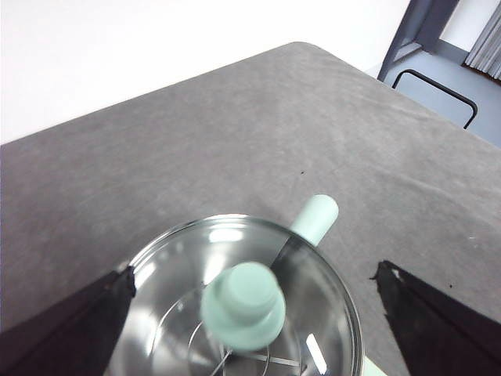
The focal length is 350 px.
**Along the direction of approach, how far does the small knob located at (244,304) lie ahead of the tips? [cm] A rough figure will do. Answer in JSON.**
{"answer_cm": 5}

